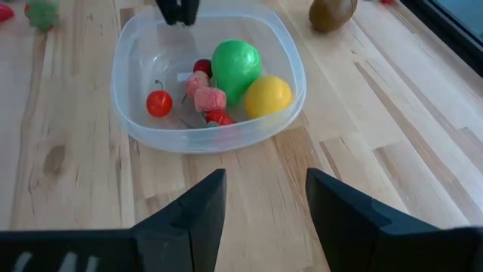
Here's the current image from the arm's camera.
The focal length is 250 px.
1. For a straight-on approach to the red cherry at (204, 63), what lateral and vertical repositioning does the gripper need first, in mm? A rough figure will do.
54 mm to the left, 38 mm up
2. Hey, is the hand aimed at the yellow lemon to within about 30 mm? True or false?
True
3. From the fingertips, how far forward (along the gripper axis) is the yellow lemon, in mm? A rough figure will do.
121 mm
4. How far ahead, along the approach direction, is the red cherry at (204, 63) from the gripper fingers, in mm? A rough figure will do.
162 mm
